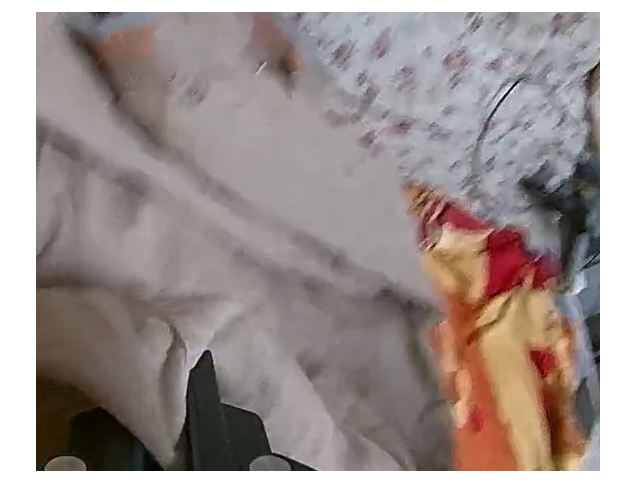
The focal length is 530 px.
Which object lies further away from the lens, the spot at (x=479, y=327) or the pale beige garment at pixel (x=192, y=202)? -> spot at (x=479, y=327)
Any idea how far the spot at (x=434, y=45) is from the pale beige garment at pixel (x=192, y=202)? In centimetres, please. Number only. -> 50.1
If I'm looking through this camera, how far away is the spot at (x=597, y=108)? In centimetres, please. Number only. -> 88.0
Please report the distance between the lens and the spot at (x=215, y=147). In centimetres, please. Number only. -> 30.8
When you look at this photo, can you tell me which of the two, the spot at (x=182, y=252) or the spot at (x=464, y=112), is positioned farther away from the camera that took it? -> spot at (x=464, y=112)
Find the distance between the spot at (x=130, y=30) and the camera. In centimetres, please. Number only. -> 24.2
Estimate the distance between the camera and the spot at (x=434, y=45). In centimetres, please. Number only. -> 65.9
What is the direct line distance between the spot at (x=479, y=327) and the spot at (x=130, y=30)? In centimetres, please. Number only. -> 58.0
